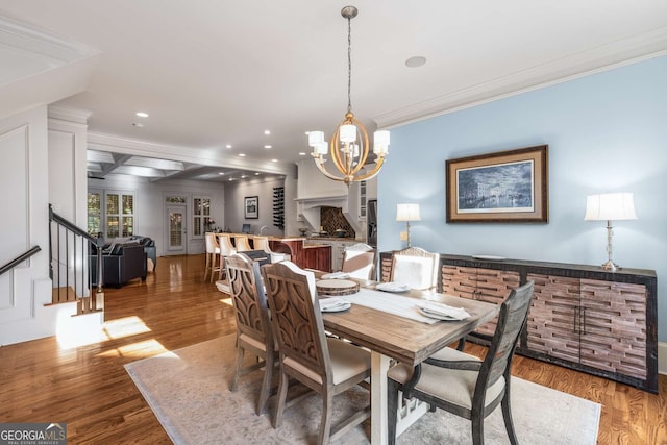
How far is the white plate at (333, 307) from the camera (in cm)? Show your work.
Edge pixels: (320, 310), (351, 305)
True size ~ 18.5 cm
Size in pixels = sqrt((351 - 320)**2 + (310 - 305)**2) = 31 px
Focal length ~ 310 px
Distance from the camera = focal length * true size / size in pixels = 310 * 18.5 / 31 = 185.0 cm
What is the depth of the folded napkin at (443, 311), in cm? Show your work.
Edge pixels: (416, 305), (469, 317)
True size ~ 30.3 cm
Size in pixels = sqrt((469 - 416)**2 + (317 - 305)**2) = 54 px
Distance from the camera = focal length * true size / size in pixels = 310 * 30.3 / 54 = 173.9 cm
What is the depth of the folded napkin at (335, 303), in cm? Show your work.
Edge pixels: (319, 304), (351, 304)
True size ~ 20.1 cm
Size in pixels = 351 - 319 = 32 px
Distance from the camera = focal length * true size / size in pixels = 310 * 20.1 / 32 = 194.7 cm
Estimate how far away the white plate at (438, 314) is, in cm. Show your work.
Edge pixels: (417, 309), (461, 320)
True size ~ 24.2 cm
Size in pixels = sqrt((461 - 417)**2 + (320 - 309)**2) = 45 px
Distance from the camera = focal length * true size / size in pixels = 310 * 24.2 / 45 = 166.7 cm
